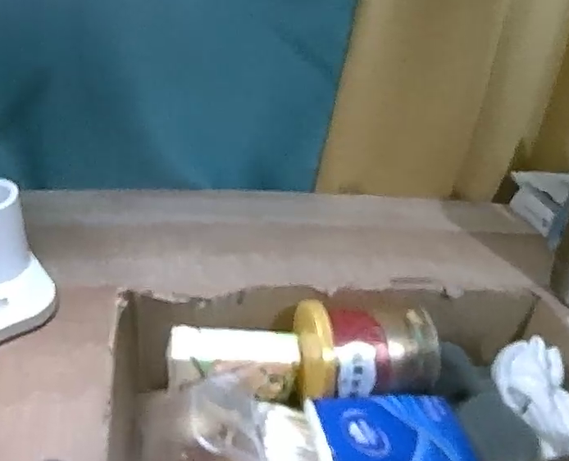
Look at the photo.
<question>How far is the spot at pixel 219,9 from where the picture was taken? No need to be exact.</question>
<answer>Its depth is about 16in.</answer>
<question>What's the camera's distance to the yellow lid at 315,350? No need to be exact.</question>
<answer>It's roughly 9in from the lens.</answer>
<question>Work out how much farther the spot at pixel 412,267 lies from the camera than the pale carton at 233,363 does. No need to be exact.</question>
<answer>Around 8in, I think.</answer>
